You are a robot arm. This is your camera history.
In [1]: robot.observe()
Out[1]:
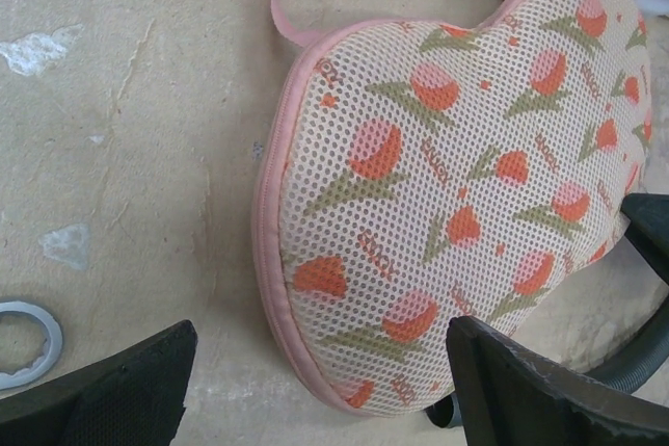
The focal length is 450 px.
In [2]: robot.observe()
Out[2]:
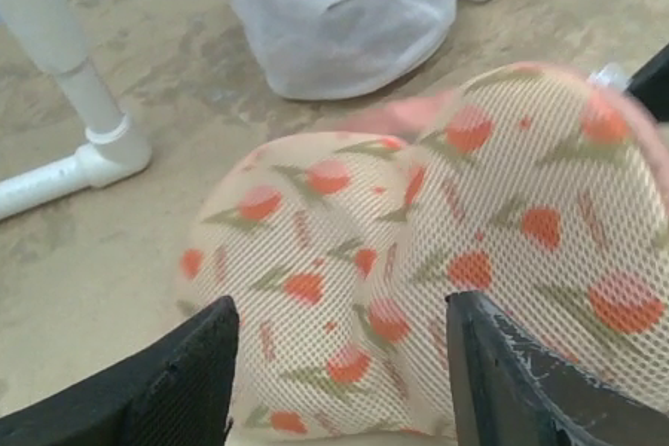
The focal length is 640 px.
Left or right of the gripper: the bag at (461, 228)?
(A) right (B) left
(A) right
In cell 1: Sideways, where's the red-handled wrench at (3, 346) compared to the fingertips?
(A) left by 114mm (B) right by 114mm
(A) left by 114mm
